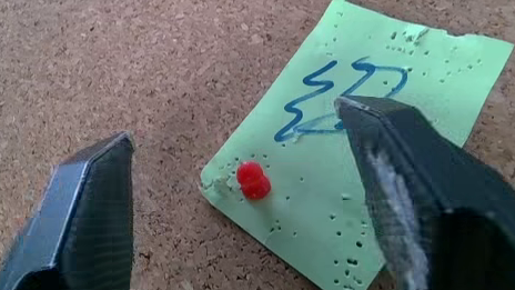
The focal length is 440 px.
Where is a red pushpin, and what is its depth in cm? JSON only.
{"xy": [252, 180], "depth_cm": 11.4}
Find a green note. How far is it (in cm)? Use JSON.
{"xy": [317, 179], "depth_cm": 11.7}
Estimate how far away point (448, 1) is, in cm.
13.1
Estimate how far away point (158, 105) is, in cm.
14.2
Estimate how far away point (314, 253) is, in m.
0.108
